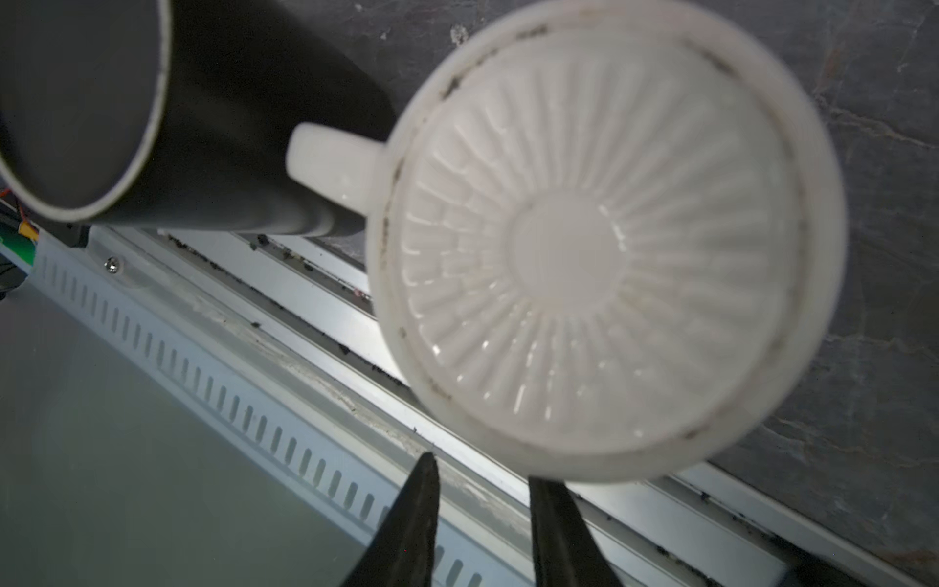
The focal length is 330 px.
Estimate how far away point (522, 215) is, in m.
0.06
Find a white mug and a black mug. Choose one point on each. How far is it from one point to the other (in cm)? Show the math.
White mug: at (598, 196), depth ~ 6.0 cm
Black mug: at (158, 99), depth ~ 7.3 cm
Offset across the image ~ 9.5 cm
Depth offset = 7.3 - 6.0 = 1.3 cm
Distance = sqrt(offset across the image**2 + depth offset**2) = sqrt(9.5**2 + 1.3**2) = 9.6 cm
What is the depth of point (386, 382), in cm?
17.6
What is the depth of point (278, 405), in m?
0.19
